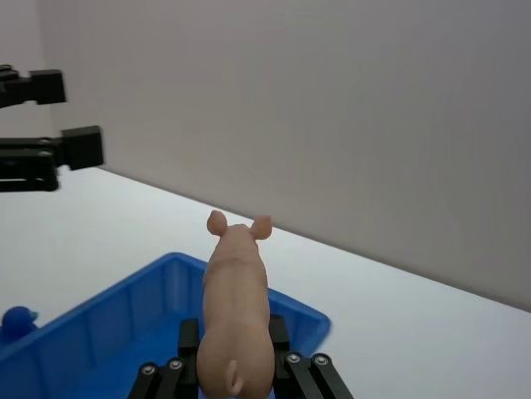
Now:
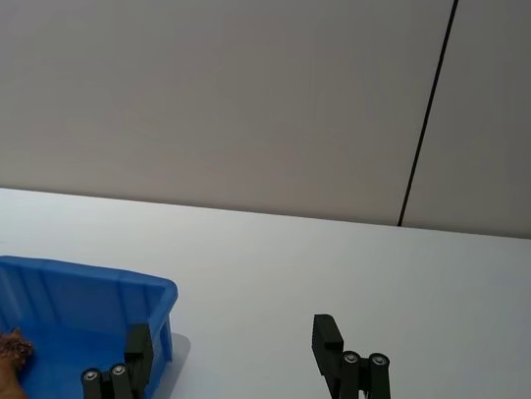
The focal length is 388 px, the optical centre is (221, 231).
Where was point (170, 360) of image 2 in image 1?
hidden
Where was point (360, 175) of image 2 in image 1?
out of view
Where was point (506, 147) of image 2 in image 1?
out of view
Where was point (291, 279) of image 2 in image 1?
[439, 349]
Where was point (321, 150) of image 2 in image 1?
[500, 222]
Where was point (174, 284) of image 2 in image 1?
[328, 320]
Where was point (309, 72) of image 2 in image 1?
[507, 139]
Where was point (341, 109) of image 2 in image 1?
out of view
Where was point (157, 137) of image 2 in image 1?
[323, 175]
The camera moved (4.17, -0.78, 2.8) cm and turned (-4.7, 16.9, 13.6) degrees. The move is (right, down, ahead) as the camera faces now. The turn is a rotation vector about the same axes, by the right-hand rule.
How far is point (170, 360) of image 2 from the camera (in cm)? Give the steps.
Match in image 1: hidden, so can't triangulate
Depth ≈ 33.5 cm
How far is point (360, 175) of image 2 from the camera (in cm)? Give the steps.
Match in image 1: out of view, so can't triangulate
Depth ≈ 49.5 cm
